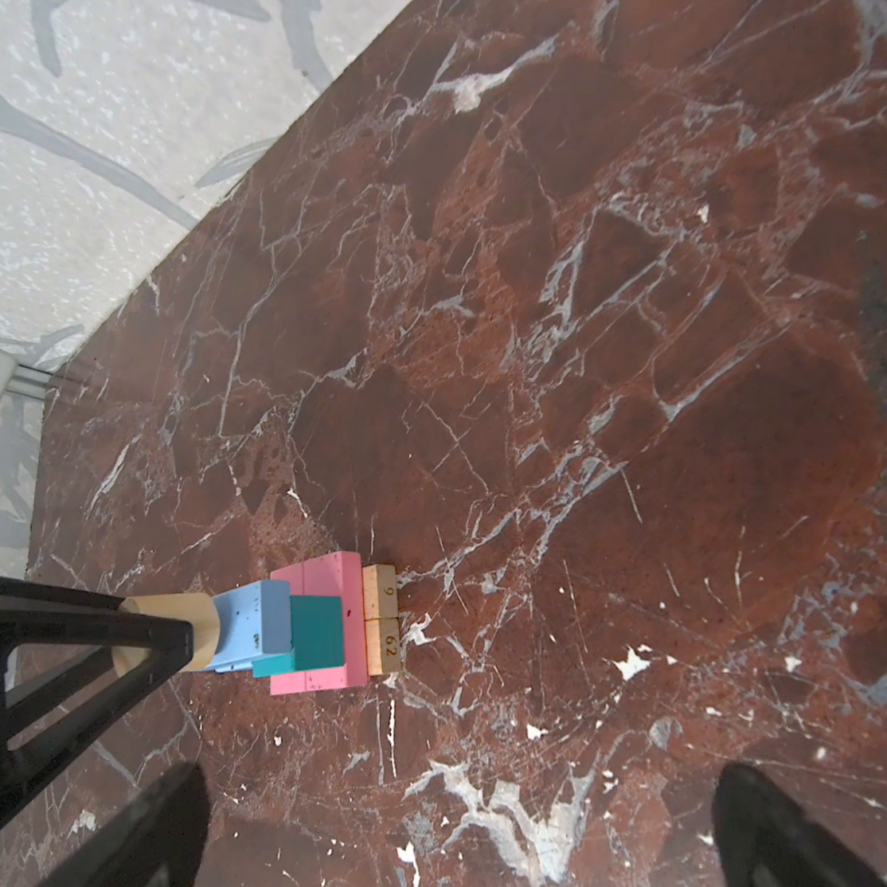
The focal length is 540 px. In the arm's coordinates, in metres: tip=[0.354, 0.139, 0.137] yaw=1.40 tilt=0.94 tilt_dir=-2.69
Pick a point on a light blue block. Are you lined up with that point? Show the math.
Light blue block: at (253, 608)
Where the gripper would land if lowered straight down: (673, 706)
Offset right in the picture ≈ -0.142 m
Offset up in the picture ≈ 0.034 m
Picture right, in the arm's axes = (cos(yaw), sin(yaw)) = (cos(1.40), sin(1.40)) = (0.170, 0.985)
Picture up, in the arm's axes = (-sin(yaw), cos(yaw)) = (-0.985, 0.170)
Move = offset right · picture right + offset up · picture up = -0.142 · (0.170, 0.985) + 0.034 · (-0.985, 0.170) = (-0.058, -0.134) m
Target = tip + move = (0.354, 0.139) + (-0.058, -0.134) = (0.296, 0.005) m
Distance to move = √((-0.058)² + (-0.134)²) = 0.146 m
Lined up (within 0.02 m)? 0.146 ≥ 0.02, so no
